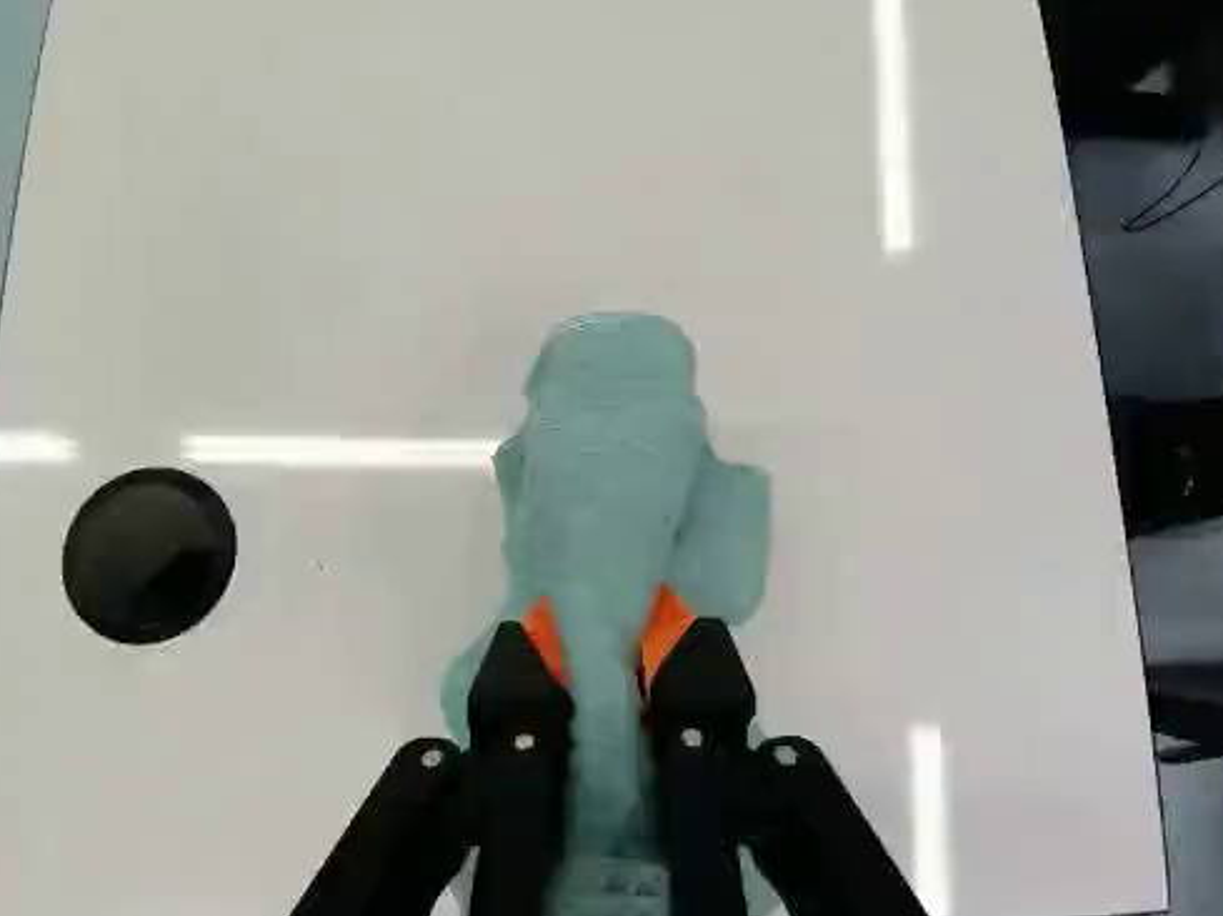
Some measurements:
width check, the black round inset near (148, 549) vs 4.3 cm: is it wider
yes
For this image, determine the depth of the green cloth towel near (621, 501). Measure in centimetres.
approx. 13.9 cm
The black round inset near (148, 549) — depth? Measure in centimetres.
approx. 30.3 cm
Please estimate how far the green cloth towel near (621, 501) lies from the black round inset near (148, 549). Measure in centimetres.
approx. 28.8 cm
